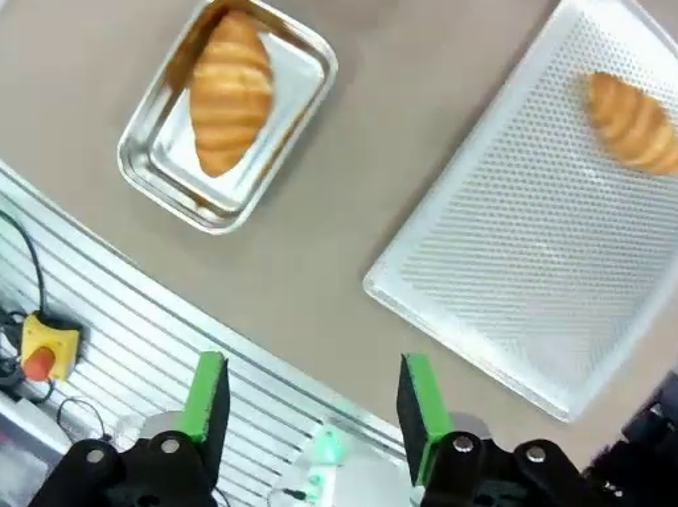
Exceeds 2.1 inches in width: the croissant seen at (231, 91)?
Yes
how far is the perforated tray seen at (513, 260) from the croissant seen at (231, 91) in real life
About 12.1 inches
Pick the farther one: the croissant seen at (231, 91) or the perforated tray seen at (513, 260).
The perforated tray
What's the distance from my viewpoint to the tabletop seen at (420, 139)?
About 16.7 inches
